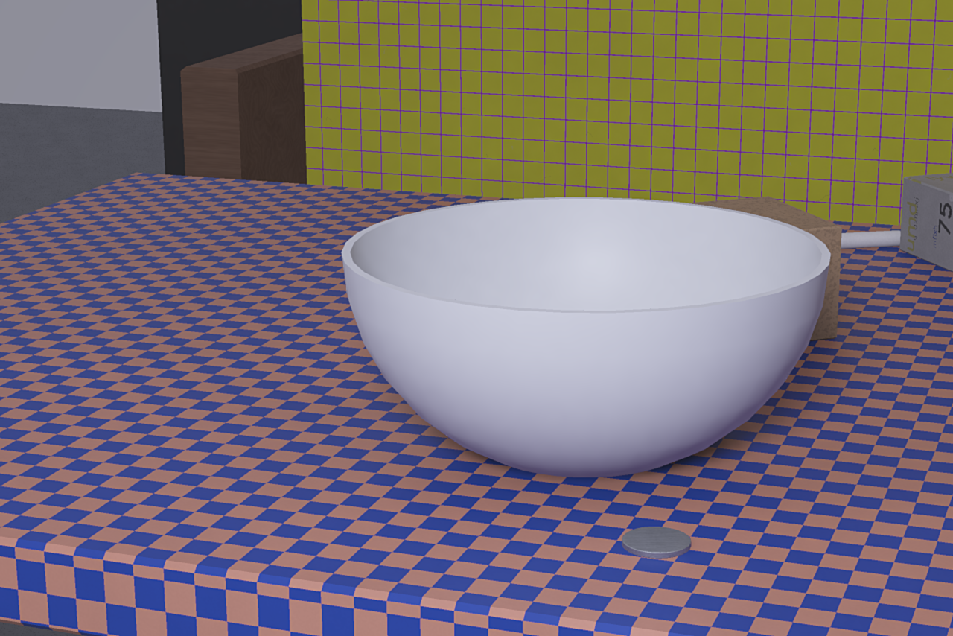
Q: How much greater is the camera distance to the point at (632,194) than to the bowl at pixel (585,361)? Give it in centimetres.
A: 76.2
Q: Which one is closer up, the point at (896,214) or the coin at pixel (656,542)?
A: coin at pixel (656,542)
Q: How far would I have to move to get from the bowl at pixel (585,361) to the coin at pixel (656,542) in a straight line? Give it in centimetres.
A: 6.0
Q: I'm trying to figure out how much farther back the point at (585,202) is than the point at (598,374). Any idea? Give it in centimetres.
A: 15.2
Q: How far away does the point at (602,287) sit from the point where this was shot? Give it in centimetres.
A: 75.2
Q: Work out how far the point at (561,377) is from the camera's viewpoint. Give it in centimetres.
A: 60.1
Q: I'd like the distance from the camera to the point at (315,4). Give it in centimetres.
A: 140.4
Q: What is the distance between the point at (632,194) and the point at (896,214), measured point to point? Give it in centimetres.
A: 18.5
